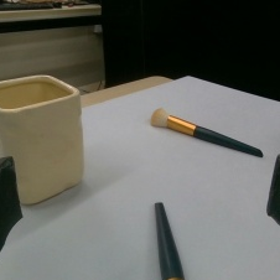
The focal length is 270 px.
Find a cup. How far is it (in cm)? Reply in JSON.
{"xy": [36, 140], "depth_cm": 24.0}
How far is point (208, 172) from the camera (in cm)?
33.4
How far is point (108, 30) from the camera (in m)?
1.372
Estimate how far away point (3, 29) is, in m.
1.003
